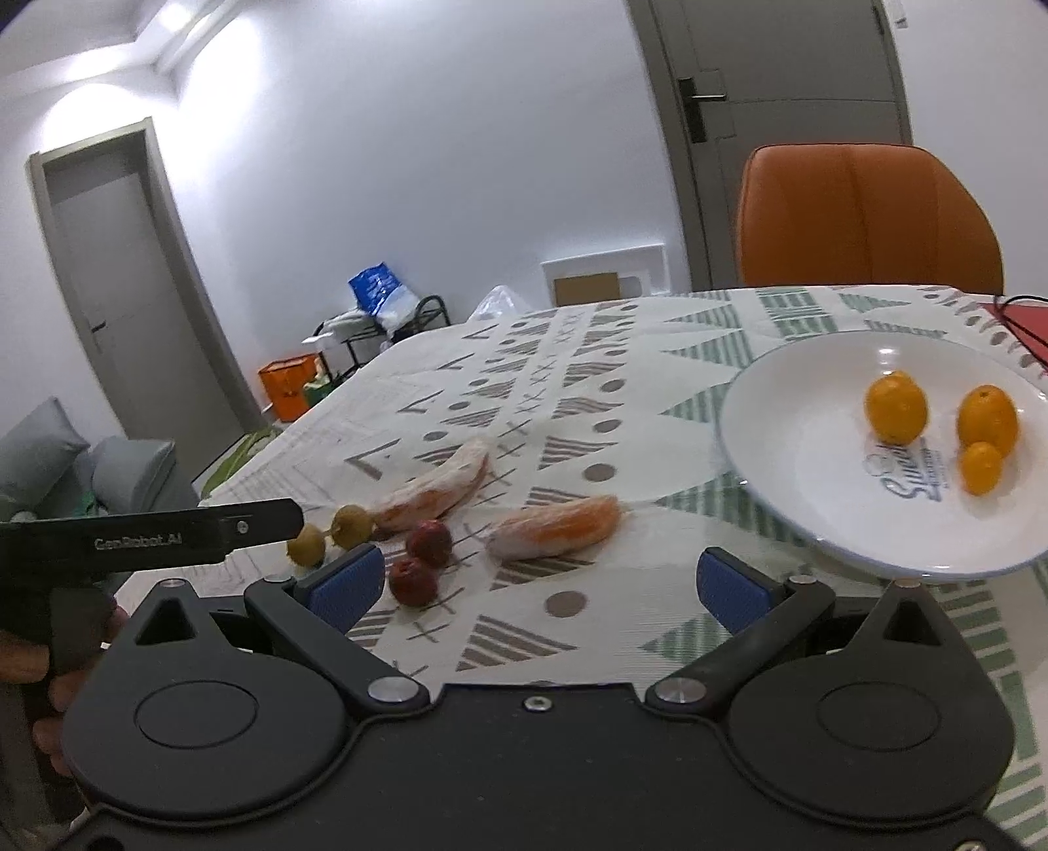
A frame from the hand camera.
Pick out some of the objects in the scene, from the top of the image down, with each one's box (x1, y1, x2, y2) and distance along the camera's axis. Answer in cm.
1. gray door: [654, 0, 908, 287], 113.6 cm
2. brown leather chair: [738, 144, 1003, 293], 59.4 cm
3. blue plastic bag: [348, 263, 419, 334], 185.1 cm
4. white plate: [718, 331, 1048, 582], 24.8 cm
5. orange box: [259, 355, 316, 422], 229.2 cm
6. orange fruit: [865, 371, 928, 446], 20.7 cm
7. wrapped orange sausage: [371, 437, 490, 532], 27.4 cm
8. gray cushion: [92, 437, 176, 514], 118.9 cm
9. wrapped orange sausage: [486, 496, 622, 560], 22.4 cm
10. yellow-green fruit: [330, 505, 374, 550], 26.7 cm
11. yellow-green fruit: [287, 524, 326, 568], 26.1 cm

